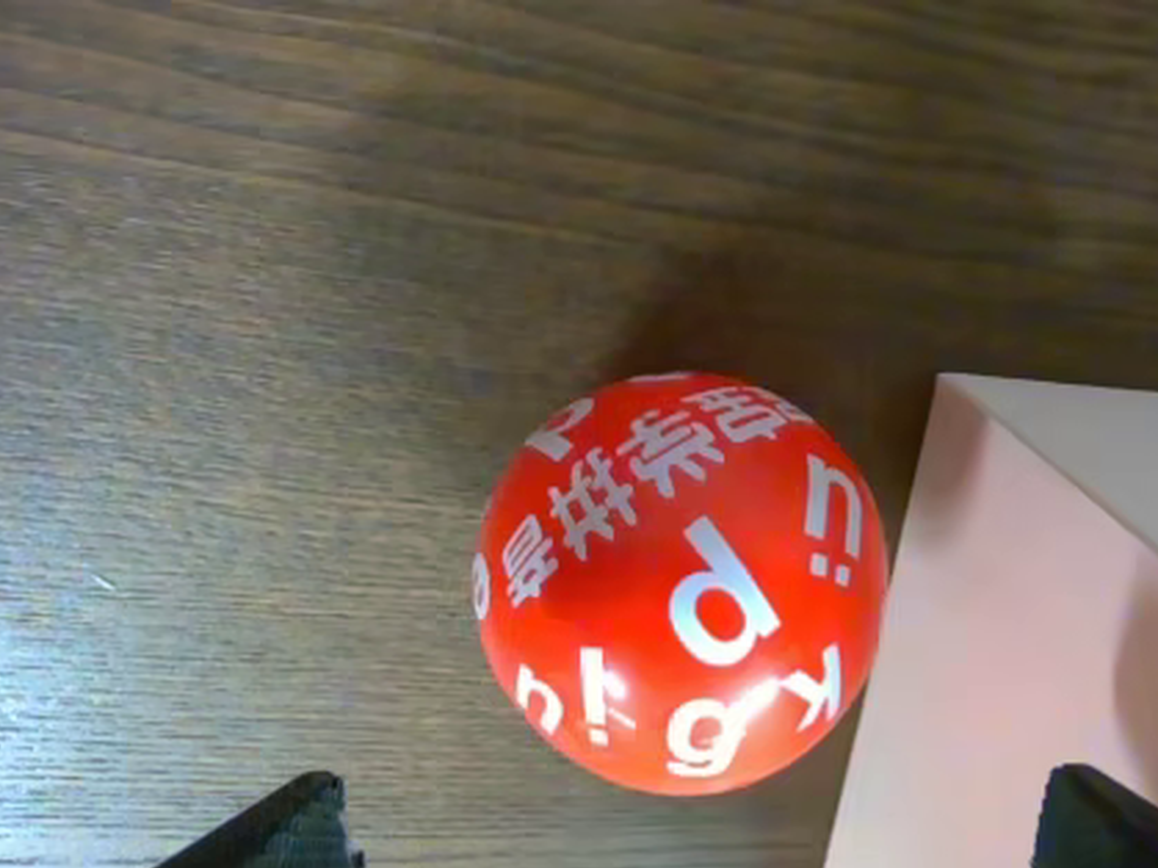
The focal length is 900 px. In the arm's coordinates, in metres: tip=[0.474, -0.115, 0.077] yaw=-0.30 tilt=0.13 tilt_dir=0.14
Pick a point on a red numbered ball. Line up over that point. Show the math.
Red numbered ball: at (681, 557)
Going straight down, the gripper lands at: (680, 709)
Gap right in the picture: about 0.001 m
Gap up in the picture: about 0.018 m
Picture right, in the arm's axes = (cos(yaw), sin(yaw)) = (cos(-0.30), sin(-0.30)) = (0.955, -0.296)
Picture up, in the arm's axes = (-sin(yaw), cos(yaw)) = (0.296, 0.955)
Move = gap right * picture right + gap up * picture up = 0.001 * (0.955, -0.296) + 0.018 * (0.296, 0.955) = (0.006, 0.017) m
Goal = tip + move = (0.474, -0.115) + (0.006, 0.017) = (0.480, -0.098) m
Length of the move = sqrt(0.006^2 + 0.017^2) = 0.018 m
Already lined up (within 0.02 m)? 0.018 < 0.02, so yes
